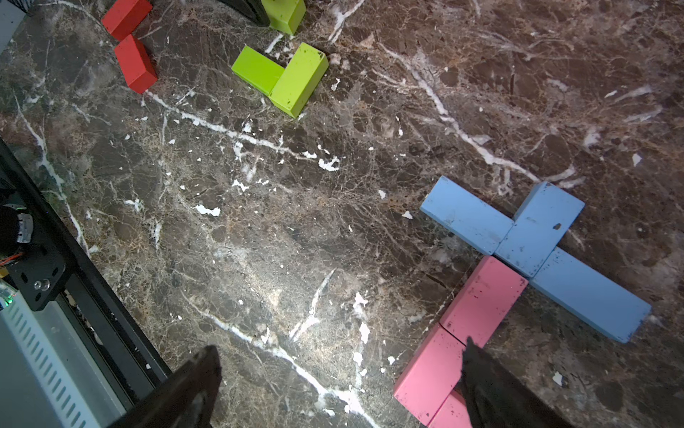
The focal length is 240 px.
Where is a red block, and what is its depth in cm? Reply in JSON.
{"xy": [131, 55], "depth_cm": 28.6}
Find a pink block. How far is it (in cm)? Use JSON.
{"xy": [476, 312], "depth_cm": 17.3}
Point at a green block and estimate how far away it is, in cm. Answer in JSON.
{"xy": [257, 70], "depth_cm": 24.2}
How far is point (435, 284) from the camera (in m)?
0.195
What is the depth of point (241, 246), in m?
0.239
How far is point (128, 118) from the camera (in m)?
0.296
